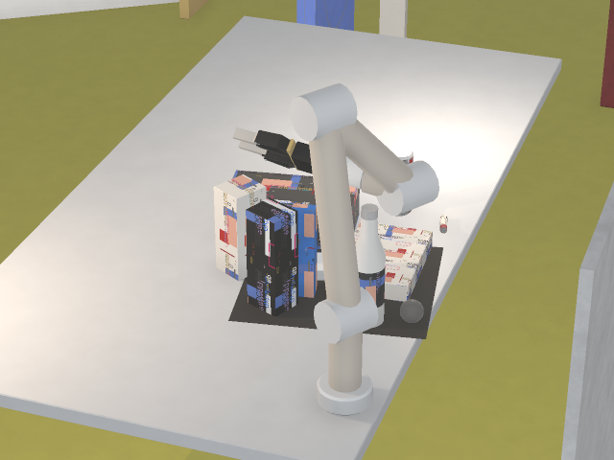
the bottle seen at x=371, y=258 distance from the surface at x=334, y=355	0.25m.
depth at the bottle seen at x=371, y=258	2.85m.
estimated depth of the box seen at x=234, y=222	3.00m.
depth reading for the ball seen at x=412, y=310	2.91m.
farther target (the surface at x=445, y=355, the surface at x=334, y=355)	The surface at x=445, y=355.
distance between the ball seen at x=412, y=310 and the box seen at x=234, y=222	0.37m.
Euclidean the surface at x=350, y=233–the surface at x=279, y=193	0.63m.
